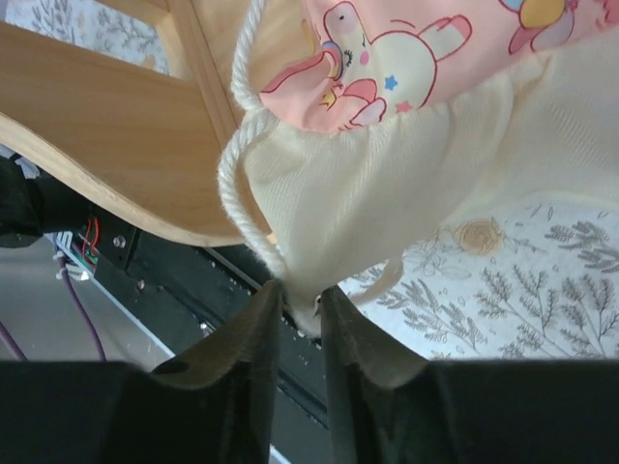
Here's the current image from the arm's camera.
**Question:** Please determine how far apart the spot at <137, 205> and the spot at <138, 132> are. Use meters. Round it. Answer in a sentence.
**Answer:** The estimated distance from the spot at <138, 132> to the spot at <137, 205> is 0.04m.

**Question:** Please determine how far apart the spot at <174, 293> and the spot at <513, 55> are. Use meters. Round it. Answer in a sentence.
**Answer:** The estimated distance from the spot at <513, 55> to the spot at <174, 293> is 0.40m.

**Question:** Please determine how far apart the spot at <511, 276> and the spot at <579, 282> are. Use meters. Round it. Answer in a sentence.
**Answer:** The estimated distance from the spot at <579, 282> to the spot at <511, 276> is 0.04m.

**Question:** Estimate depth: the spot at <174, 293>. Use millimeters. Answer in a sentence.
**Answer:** The spot at <174, 293> is at a depth of 442mm.

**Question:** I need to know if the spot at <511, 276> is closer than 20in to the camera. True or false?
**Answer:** true

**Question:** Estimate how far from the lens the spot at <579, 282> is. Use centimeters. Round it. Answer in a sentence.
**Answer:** From the viewpoint of this photo, the spot at <579, 282> is 27cm away.

